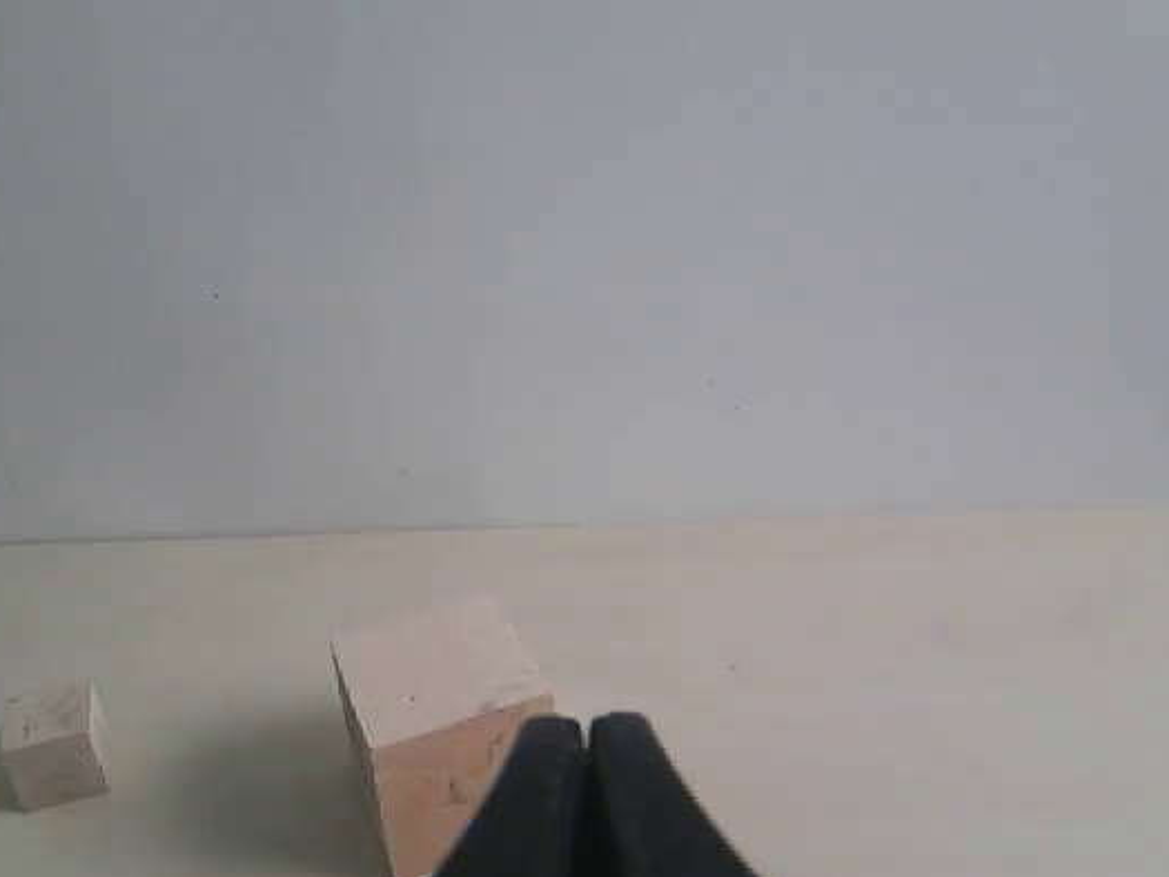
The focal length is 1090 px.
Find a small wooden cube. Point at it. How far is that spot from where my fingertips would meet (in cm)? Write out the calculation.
Where the fingertips would meet: at (585, 799), depth ≈ 12.0 cm
Small wooden cube: at (52, 733), depth ≈ 52.1 cm
Forward = object depth - fingertip depth = 52.1 - 12.0 = 40.1 cm
Right of the fingertips ≈ -24.6 cm
Down from the fingertips ≈ 8.0 cm
Straight-line distance = sqrt(forward^2 + right^2 + down^2) = sqrt(40.1^2 + (-24.6)^2 + 8.0^2) = 47.7 cm
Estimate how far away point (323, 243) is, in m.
0.63
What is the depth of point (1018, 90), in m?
0.58
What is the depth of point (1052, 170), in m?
0.60
